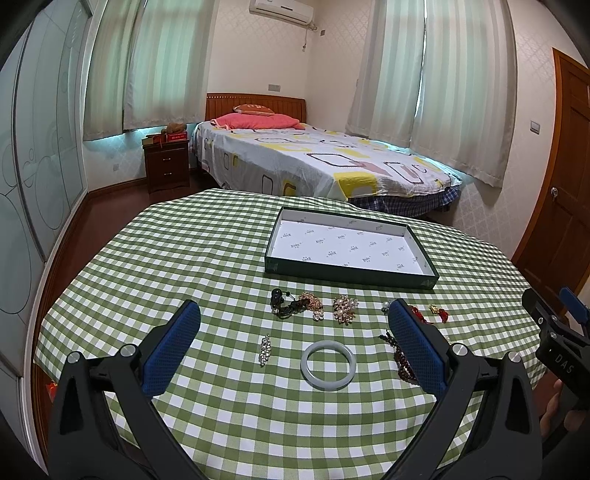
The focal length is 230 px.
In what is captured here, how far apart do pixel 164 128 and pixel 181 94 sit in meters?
0.399

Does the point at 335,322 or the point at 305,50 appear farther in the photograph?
the point at 305,50

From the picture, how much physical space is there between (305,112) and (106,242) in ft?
9.166

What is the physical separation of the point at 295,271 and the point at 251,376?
19.6cm

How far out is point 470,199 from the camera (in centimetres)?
142.7

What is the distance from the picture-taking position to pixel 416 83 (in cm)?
144.0

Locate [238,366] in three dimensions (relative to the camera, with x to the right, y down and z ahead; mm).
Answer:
(-68, 153, 237)

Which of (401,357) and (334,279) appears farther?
(334,279)

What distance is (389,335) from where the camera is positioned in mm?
291

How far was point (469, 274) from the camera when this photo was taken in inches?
17.13

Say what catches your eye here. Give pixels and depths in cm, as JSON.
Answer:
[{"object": "bench", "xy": [206, 236], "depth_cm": 46.9}]

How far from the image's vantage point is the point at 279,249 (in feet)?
1.493

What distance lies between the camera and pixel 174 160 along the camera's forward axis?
1.867 metres

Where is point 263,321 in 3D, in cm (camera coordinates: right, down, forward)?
(-4.5, 11.6, 30.2)

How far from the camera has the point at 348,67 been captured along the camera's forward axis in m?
1.997

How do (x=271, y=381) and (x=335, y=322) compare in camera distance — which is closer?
(x=271, y=381)

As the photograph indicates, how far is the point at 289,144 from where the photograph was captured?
1207 millimetres

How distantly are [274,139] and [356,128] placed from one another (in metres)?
1.218
